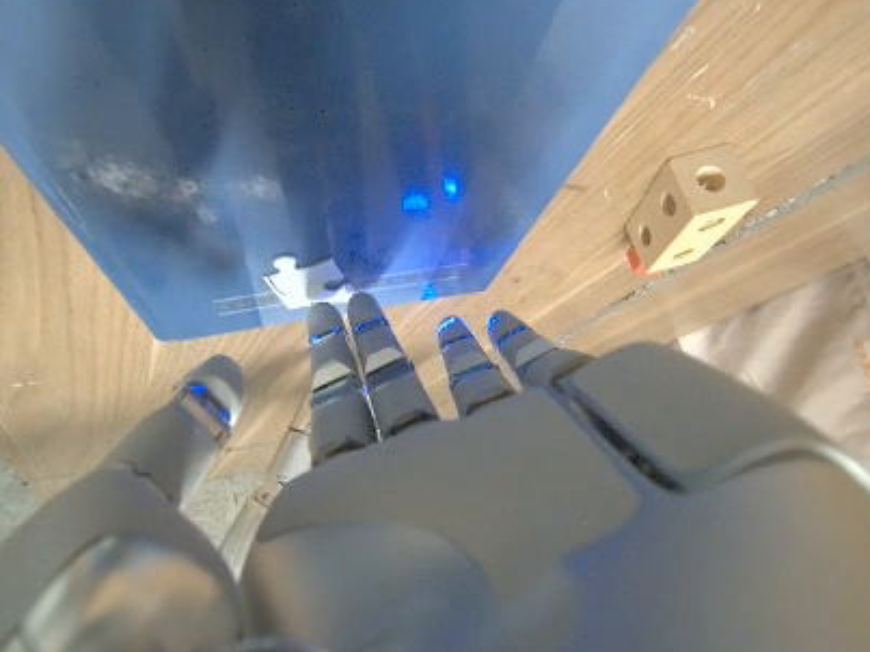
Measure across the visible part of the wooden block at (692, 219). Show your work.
Physical span ≈ 4.0 cm
Endpoints: (656, 180), (713, 242)
Span in the image = √((713 - 656)² + (242 - 180)²) = 84 px
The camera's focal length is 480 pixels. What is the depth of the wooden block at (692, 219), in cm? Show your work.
Distance = focal length · physical span / span in the image = 480 · 4.0 / 84 = 22.9 cm
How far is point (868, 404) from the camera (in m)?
0.463
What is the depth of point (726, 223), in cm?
22.8
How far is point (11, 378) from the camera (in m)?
0.274
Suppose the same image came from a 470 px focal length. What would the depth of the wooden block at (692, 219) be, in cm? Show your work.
Distance = focal length · physical span / span in the image = 470 · 4.0 / 84 = 22.4 cm
